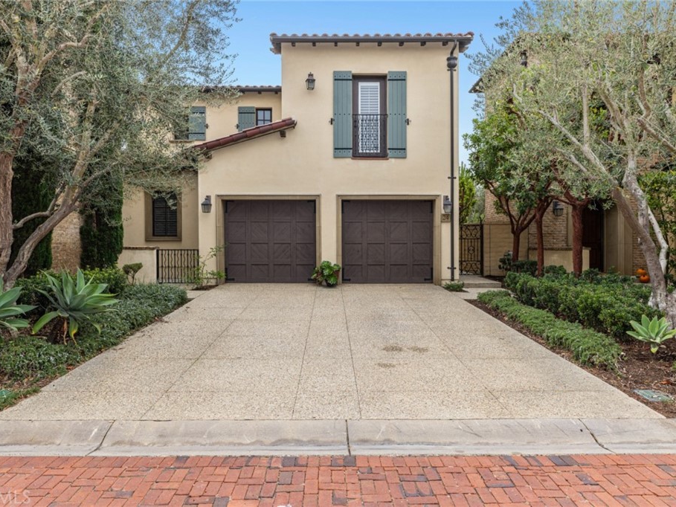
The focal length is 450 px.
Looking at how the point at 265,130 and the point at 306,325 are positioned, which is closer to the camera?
the point at 306,325

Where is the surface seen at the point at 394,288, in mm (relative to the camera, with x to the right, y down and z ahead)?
(1442, 905, 11603)

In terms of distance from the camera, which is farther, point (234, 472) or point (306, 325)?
point (306, 325)

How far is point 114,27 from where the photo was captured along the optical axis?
566 cm

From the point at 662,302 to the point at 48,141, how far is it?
790 centimetres

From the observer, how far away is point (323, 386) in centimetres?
453

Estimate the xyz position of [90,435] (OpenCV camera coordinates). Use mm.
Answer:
(-1976, 1449, 3533)

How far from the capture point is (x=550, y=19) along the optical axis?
666 centimetres

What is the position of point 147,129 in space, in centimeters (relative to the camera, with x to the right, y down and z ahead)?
(-264, -172, 616)

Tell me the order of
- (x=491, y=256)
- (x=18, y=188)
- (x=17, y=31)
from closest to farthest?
(x=17, y=31) < (x=18, y=188) < (x=491, y=256)

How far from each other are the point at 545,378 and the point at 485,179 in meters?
8.69

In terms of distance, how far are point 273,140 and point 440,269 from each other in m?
5.69

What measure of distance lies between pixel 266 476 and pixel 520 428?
205cm

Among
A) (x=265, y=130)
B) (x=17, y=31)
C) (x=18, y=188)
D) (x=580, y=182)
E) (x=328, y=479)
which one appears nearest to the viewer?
(x=328, y=479)

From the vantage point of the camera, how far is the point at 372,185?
39.9 feet

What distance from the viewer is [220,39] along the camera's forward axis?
7.29m

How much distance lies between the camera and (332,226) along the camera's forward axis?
12258 mm

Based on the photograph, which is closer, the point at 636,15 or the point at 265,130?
the point at 636,15

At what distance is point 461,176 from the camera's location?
20.7 m

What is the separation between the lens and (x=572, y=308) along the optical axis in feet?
22.9

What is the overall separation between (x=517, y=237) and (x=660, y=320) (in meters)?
8.12

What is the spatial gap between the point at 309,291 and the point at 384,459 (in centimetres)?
794

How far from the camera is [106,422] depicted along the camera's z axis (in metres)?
3.67
